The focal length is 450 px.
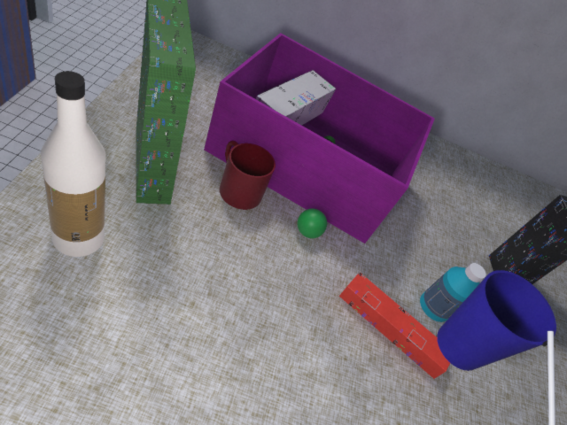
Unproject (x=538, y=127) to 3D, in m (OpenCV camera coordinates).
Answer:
(0.660, -0.219, 1.157)

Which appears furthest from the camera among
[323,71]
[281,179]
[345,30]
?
[345,30]

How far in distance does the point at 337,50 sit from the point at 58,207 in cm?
80.7

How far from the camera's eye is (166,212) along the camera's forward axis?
2.600 feet

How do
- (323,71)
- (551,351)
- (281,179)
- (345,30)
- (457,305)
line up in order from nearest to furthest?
(551,351)
(457,305)
(281,179)
(323,71)
(345,30)

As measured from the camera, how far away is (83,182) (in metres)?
0.570

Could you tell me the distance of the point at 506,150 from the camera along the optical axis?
4.018 ft

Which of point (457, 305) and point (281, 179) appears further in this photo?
point (281, 179)

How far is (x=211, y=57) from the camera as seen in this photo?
1132 mm

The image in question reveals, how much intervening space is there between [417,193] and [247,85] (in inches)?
18.18

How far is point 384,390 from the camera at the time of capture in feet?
2.320

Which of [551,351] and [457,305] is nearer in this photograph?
[551,351]

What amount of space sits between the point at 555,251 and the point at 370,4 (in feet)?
2.196

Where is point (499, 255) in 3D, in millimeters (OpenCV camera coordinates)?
(459, 92, 950)

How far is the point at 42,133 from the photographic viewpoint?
1725 mm

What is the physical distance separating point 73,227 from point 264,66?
546 mm

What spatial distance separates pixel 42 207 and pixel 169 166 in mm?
216

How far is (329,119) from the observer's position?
3.440ft

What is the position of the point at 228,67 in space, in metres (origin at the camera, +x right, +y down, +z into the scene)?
(-0.140, -0.366, 1.128)

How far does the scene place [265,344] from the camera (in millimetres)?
693

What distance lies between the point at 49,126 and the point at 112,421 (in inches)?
59.52

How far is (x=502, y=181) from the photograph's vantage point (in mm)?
1188

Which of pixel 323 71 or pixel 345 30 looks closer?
pixel 323 71
